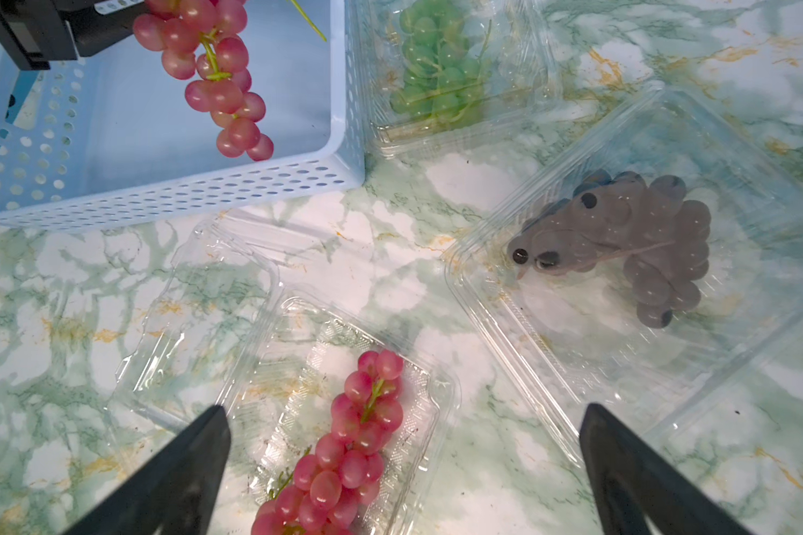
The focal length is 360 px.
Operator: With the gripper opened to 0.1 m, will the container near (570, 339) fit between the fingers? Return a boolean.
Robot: False
